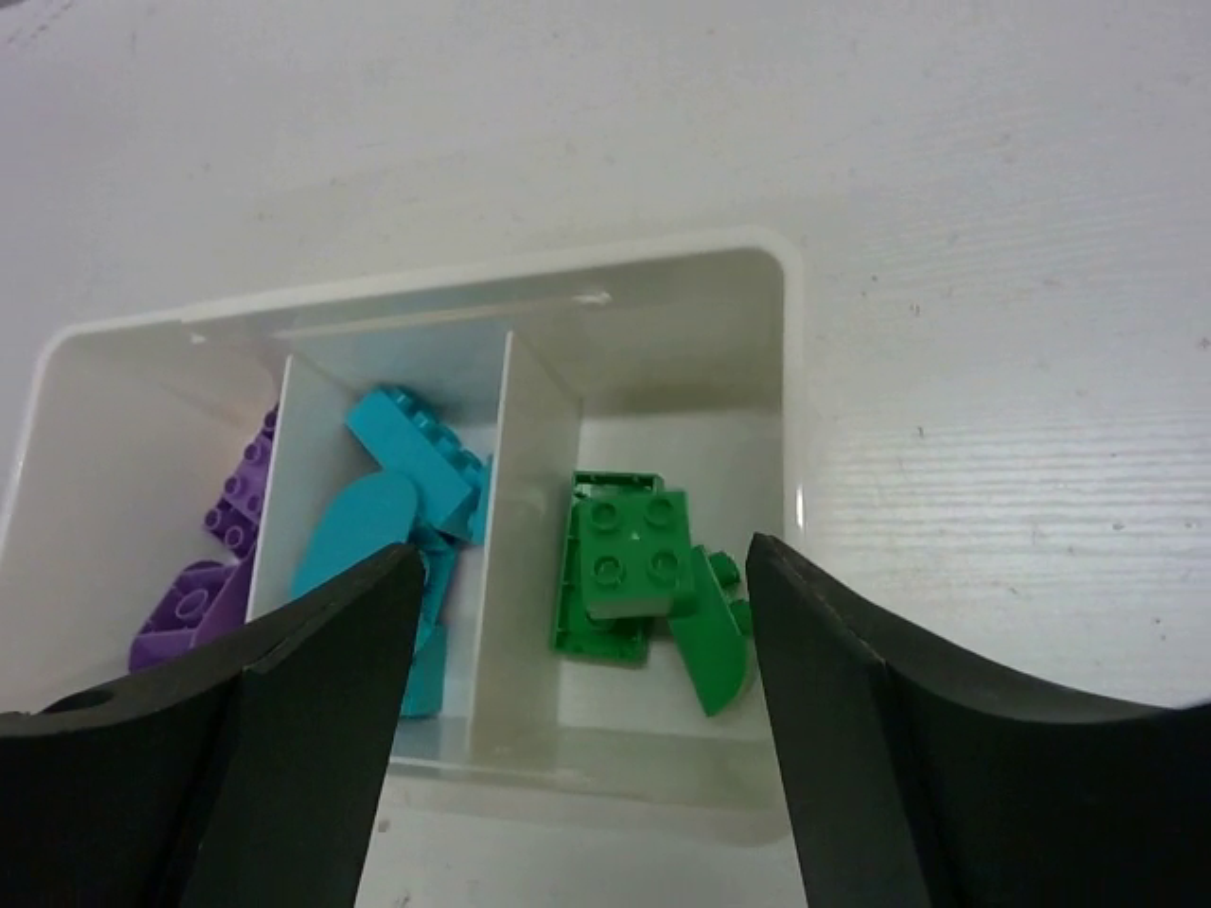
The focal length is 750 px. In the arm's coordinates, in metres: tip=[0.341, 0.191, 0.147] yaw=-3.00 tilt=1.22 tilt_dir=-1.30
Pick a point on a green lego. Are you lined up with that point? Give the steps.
Green lego: pixel (636, 576)
Where the gripper would land if lowered vertically: (682, 606)
Gap right in the picture: about -0.012 m
Gap up in the picture: about 0.009 m
Picture right, in the arm's axes = (cos(yaw), sin(yaw)) = (cos(-3.00), sin(-3.00)) = (-0.990, -0.141)
Picture up, in the arm's axes = (-sin(yaw), cos(yaw)) = (0.141, -0.990)
Move = gap right * picture right + gap up * picture up = -0.012 * (-0.990, -0.141) + 0.009 * (0.141, -0.990) = (0.013, -0.007) m
Goal = tip + move = (0.341, 0.191) + (0.013, -0.007) = (0.354, 0.184) m
Length of the move = sqrt(0.013^2 + (-0.007)^2) = 0.015 m
Lined up (within 0.02 m)? 0.015 < 0.02, so yes
